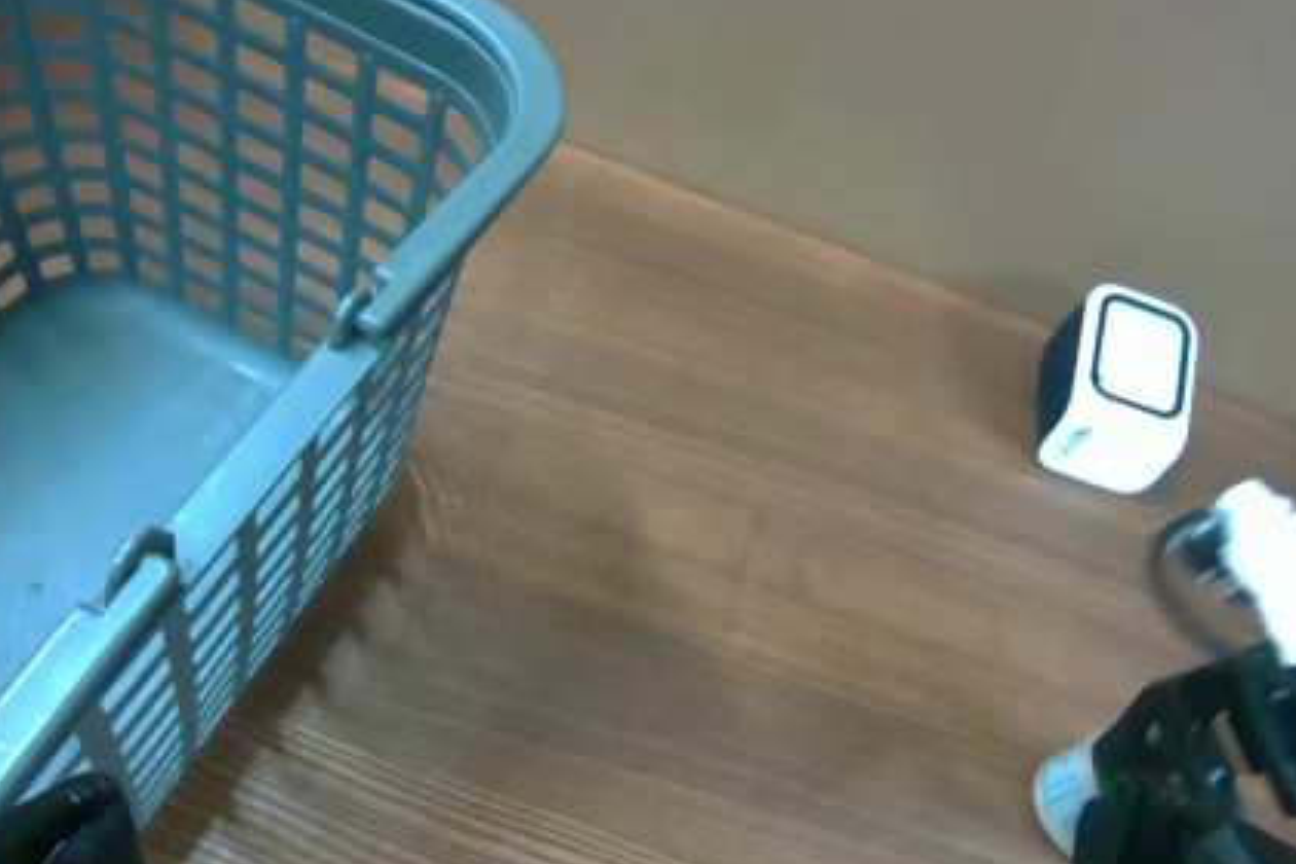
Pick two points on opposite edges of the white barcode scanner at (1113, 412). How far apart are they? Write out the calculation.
Actual size: about 14.4 cm
Endpoints: (1105, 487), (1127, 288)
Apparent size = sqrt((1127 - 1105)^2 + (487 - 288)^2) = 200 px
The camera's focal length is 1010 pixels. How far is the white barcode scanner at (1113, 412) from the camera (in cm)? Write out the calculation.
Depth = focal length * actual size / apparent size = 1010 * 14.4 / 200 = 72.7 cm
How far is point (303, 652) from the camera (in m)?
0.523
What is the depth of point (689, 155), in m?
0.784
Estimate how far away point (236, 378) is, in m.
0.592
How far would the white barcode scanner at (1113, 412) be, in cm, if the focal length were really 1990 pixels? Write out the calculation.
Depth = focal length * actual size / apparent size = 1990 * 14.4 / 200 = 143.3 cm
